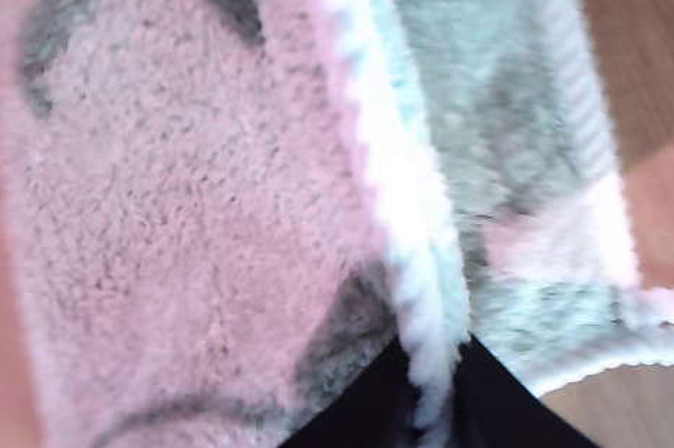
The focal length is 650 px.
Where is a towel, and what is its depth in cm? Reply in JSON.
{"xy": [292, 147], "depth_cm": 14.9}
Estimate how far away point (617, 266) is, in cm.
19.0
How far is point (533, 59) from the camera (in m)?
0.187
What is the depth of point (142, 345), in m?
0.155
